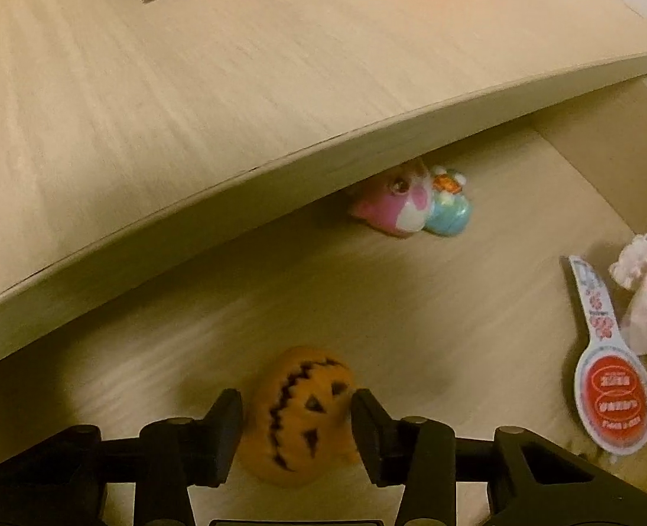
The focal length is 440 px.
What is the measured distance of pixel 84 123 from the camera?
94 millimetres

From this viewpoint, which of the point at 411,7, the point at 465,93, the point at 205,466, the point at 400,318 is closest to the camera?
the point at 205,466

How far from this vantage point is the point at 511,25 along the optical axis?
5.95 inches

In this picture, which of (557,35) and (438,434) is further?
(557,35)

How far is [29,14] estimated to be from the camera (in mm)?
133

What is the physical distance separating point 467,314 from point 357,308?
53 mm

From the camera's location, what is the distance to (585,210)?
254mm

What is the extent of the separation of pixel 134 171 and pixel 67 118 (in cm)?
3.1

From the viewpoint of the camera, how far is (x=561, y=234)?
238mm

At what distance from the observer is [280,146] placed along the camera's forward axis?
94 mm

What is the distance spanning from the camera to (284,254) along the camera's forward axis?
205mm

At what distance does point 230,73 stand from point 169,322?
0.367ft

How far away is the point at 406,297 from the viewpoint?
0.661ft

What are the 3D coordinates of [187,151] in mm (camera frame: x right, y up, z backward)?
(-29, 24, -91)

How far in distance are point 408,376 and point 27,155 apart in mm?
161

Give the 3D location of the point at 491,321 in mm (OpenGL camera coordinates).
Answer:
(81, -27, -201)

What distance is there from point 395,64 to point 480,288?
0.128m

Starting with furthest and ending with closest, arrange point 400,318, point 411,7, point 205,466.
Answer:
1. point 400,318
2. point 411,7
3. point 205,466

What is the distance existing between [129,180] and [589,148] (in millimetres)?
294

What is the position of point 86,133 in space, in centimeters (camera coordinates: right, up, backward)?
(-5.6, 3.2, -9.2)

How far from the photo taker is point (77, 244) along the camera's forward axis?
76 millimetres

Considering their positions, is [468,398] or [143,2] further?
[468,398]

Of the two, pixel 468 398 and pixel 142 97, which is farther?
pixel 468 398
